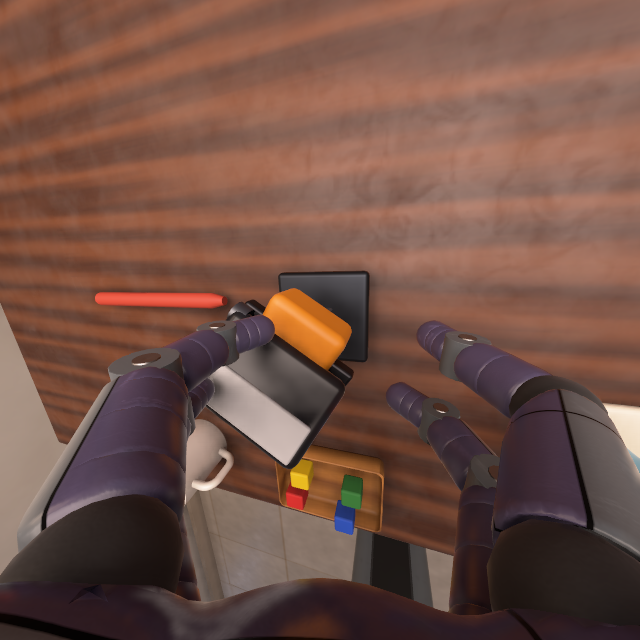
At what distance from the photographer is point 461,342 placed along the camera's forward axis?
0.345ft

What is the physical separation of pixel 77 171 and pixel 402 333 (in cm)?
51.8

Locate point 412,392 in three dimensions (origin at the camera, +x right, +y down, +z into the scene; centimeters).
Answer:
(5.8, 4.5, 14.2)

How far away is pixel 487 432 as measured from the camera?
0.898 feet

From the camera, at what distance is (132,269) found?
0.360m

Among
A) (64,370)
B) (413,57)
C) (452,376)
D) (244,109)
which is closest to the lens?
(452,376)

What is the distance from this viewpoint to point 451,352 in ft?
0.357

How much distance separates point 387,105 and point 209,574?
10.148ft

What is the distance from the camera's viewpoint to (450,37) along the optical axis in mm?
192

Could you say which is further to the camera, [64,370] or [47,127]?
[64,370]

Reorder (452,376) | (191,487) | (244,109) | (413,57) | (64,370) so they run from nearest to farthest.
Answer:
(452,376) < (413,57) < (244,109) < (191,487) < (64,370)

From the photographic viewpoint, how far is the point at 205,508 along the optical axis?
1831mm

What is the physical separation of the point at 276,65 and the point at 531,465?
354mm

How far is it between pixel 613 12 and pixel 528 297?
210 millimetres

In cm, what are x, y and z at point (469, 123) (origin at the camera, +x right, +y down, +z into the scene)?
(13.3, -17.5, 20.4)

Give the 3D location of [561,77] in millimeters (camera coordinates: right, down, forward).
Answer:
(192, -193, 181)

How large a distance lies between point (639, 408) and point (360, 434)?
28.2cm

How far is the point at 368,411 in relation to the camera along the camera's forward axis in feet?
1.020

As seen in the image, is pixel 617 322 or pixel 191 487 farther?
pixel 191 487

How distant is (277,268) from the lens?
29.2 centimetres

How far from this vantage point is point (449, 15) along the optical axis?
189 millimetres

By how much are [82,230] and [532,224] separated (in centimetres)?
60.1

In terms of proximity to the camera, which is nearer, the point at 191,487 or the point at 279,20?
the point at 279,20
